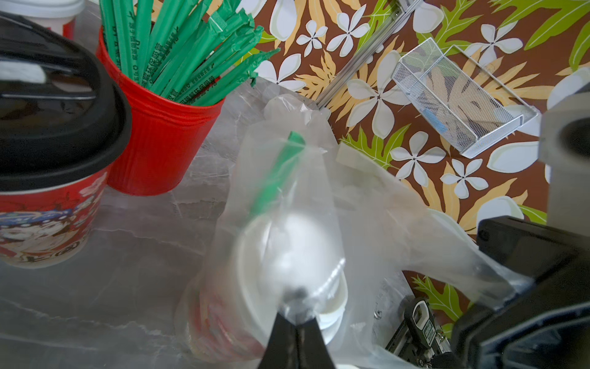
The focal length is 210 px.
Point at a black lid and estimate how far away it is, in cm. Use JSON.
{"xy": [64, 106], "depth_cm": 9.5}
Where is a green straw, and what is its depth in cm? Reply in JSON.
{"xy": [111, 39], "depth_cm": 16.8}
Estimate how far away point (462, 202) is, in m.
0.547
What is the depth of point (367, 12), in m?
0.617
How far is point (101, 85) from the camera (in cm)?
10.5
